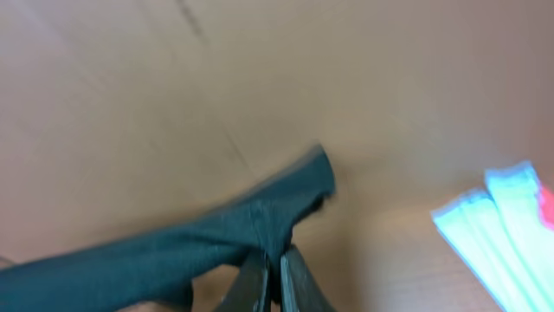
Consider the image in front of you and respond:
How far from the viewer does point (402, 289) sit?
21.12 inches

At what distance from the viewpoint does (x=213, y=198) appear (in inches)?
25.59

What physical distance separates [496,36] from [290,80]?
1.036 ft

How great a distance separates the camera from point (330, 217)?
712 millimetres

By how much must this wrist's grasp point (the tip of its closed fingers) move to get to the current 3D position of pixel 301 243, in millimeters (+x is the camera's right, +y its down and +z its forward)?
(68, 183, 598)

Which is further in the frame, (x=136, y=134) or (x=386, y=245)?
(x=386, y=245)

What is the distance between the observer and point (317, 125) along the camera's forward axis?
0.521m

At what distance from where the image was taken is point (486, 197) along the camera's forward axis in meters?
0.578

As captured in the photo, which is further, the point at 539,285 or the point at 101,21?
the point at 539,285

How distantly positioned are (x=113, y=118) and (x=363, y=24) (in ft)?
1.422

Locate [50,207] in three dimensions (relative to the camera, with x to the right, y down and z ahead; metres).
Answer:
(-0.524, 0.123, 0.650)

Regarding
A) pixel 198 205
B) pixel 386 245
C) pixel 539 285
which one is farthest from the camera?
pixel 198 205

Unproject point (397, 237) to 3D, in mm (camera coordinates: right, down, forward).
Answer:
(269, 179, 610)

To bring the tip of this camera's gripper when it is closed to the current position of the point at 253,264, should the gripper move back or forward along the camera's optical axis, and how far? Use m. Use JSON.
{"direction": "back", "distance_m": 0.020}

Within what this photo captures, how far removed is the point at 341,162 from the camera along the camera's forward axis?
591 mm

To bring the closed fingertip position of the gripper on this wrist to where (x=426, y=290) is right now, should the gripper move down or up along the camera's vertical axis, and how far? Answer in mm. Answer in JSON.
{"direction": "down", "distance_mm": 219}

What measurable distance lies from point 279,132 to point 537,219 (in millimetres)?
495

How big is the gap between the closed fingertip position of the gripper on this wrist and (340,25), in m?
0.384

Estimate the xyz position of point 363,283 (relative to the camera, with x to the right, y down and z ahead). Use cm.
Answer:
(18.4, 26.4, 57.2)

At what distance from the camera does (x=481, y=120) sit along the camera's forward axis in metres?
0.532

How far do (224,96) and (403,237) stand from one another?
18.73 inches

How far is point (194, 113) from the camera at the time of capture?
1.605ft

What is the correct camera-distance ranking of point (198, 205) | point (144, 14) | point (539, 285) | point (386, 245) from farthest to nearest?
1. point (198, 205)
2. point (386, 245)
3. point (539, 285)
4. point (144, 14)

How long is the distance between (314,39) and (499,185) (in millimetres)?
499

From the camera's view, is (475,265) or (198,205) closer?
(475,265)

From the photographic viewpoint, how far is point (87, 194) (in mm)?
623

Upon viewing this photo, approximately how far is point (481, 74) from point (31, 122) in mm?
772
